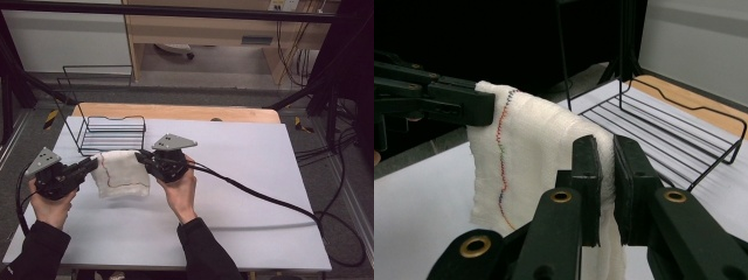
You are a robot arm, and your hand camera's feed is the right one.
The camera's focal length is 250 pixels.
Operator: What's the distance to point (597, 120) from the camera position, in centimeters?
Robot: Close to 42.8 centimeters.
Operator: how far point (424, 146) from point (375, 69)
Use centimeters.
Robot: Somewhere around 153.3 centimeters.
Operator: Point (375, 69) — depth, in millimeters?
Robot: That's 181 millimeters.
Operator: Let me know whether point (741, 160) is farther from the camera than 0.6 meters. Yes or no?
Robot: no
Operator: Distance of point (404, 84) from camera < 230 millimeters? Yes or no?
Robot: yes
